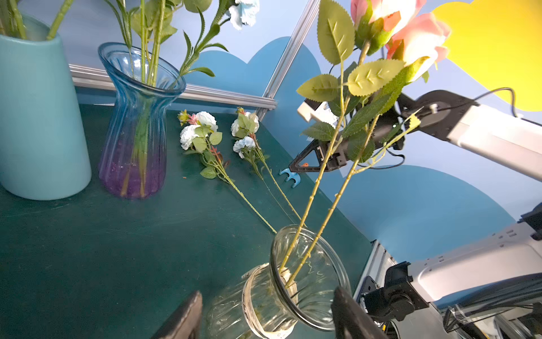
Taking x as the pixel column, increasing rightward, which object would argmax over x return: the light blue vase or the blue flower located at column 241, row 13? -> The blue flower
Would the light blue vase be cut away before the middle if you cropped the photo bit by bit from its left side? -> Yes
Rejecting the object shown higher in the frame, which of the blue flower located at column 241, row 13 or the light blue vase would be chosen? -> The light blue vase
